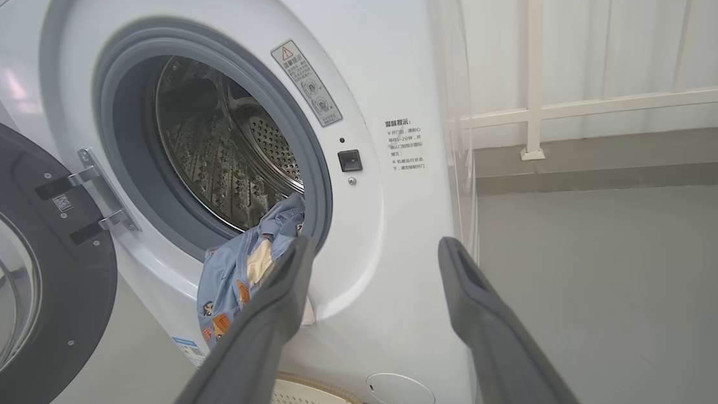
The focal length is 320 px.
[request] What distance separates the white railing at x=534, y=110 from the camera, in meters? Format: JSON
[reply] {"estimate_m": 1.032}
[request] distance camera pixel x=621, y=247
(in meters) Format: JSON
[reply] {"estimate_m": 0.726}
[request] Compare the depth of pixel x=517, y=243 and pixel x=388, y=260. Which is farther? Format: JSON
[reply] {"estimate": "pixel x=517, y=243"}
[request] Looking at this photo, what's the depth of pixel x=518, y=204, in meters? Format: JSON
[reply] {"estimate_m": 1.003}
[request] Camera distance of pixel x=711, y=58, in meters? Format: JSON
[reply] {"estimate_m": 0.828}
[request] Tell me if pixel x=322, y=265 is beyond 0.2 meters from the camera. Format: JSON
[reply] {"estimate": true}
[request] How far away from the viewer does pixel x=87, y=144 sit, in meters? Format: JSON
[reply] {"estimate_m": 0.445}
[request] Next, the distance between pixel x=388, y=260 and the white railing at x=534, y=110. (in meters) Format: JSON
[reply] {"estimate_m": 0.950}
